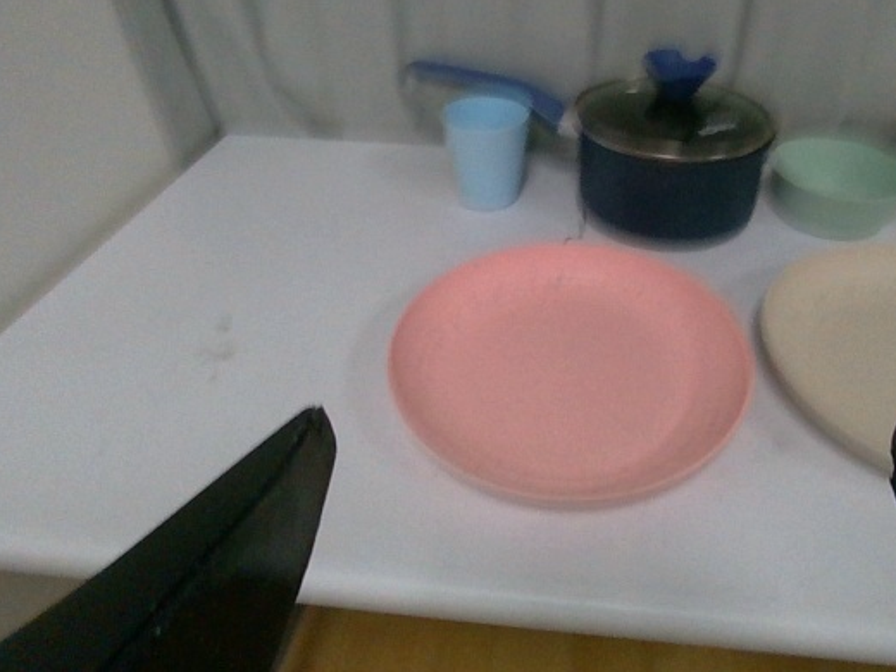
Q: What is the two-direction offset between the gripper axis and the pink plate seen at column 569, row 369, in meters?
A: 0.014 m right, 0.218 m down.
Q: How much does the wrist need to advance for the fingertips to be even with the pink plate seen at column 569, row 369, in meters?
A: 0.286 m.
